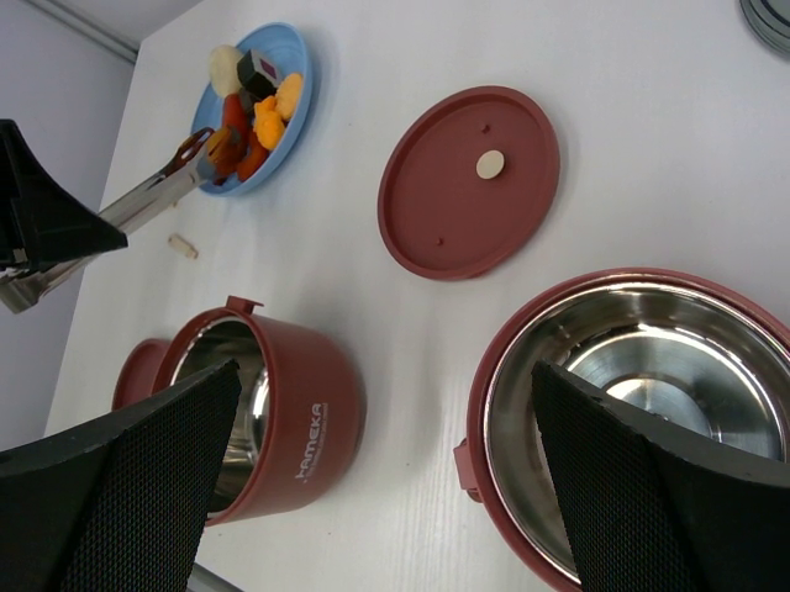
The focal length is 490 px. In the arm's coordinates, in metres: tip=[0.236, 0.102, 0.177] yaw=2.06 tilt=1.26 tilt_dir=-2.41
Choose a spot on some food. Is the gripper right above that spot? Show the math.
Food: at (289, 91)
Going straight down, the gripper lands at: (561, 407)
Offset right in the picture ≈ -0.232 m
Offset up in the picture ≈ 0.323 m
Picture right, in the arm's axes = (cos(yaw), sin(yaw)) = (cos(2.06), sin(2.06)) = (-0.470, 0.883)
Picture up, in the arm's axes = (-sin(yaw), cos(yaw)) = (-0.883, -0.470)
Move = offset right × picture right + offset up × picture up = -0.232 × (-0.470, 0.883) + 0.323 × (-0.883, -0.470) = (-0.176, -0.357) m
Goal = tip + move = (0.236, 0.102) + (-0.176, -0.357) = (0.060, -0.255) m
Length of the move = √((-0.176)² + (-0.357)²) = 0.398 m
Lined up (within 0.02 m)? 0.398 ≥ 0.02, so no
